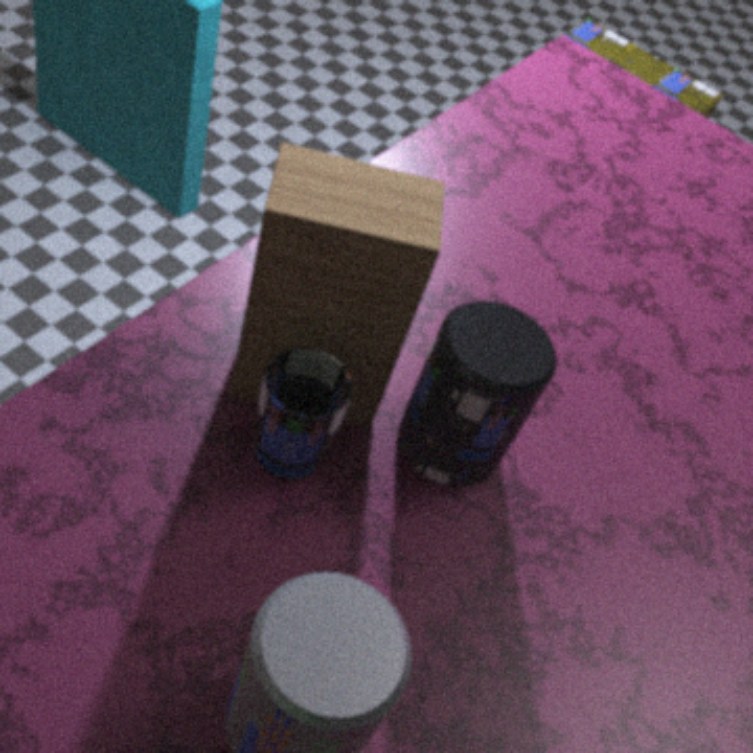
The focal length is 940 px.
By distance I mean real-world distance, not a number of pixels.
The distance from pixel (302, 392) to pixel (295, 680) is 0.23 metres.
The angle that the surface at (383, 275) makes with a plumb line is 0°.
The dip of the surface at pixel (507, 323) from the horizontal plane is 0°.
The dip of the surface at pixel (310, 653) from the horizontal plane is 0°.
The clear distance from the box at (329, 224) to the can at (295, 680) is 0.17 metres.
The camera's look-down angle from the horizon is 48°.
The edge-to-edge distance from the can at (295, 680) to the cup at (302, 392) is 0.11 metres.
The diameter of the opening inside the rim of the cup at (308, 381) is 0.05 metres.
